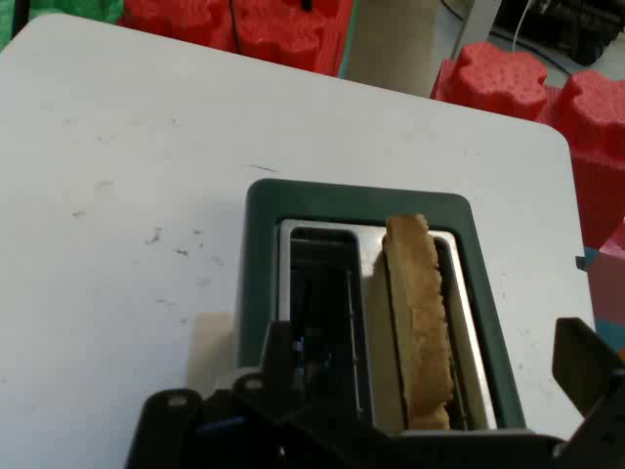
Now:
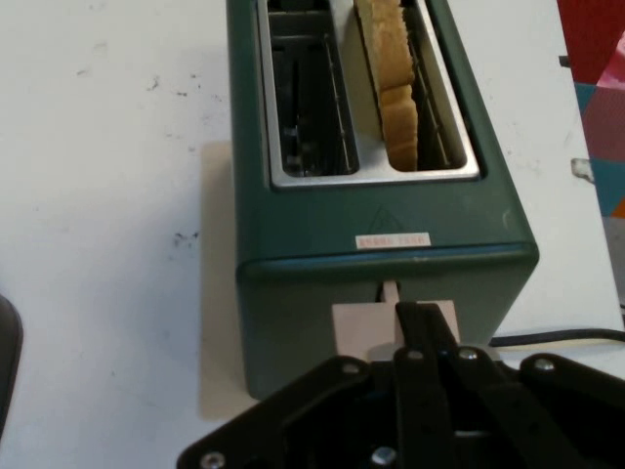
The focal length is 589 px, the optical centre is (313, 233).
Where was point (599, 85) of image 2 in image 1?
[602, 251]
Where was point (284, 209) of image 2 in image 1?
out of view
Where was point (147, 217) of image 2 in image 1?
[123, 402]
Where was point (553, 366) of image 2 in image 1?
out of view
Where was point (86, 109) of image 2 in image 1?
[77, 258]
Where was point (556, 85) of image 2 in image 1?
[571, 290]
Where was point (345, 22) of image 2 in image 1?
[371, 270]
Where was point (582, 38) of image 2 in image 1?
[590, 207]
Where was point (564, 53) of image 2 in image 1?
[581, 251]
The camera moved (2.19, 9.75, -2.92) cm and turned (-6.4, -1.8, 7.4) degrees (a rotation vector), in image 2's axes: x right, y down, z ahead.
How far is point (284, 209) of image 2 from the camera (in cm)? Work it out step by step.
Same point in image 1: out of view, so can't triangulate
Depth by eye ≈ 25.3 cm
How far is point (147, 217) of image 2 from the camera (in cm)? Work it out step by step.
Same point in image 1: (123, 402)
Lens distortion: small
Without the rotation = (123, 402) rotated by (6.4, 1.8, -7.4) degrees = (166, 353)
Shift in y = 353 − 217 = 136 px
Pixels from centre = 353 − 233 = 120 px
Depth = (focal length × move down − pixels from centre × move ahead) / shift = (589 × 9.75 − 120 × (-2.92)) / 136 = (5742.75 − (-350.4)) / 136 = 6093.15 / 136 = 44.8 cm
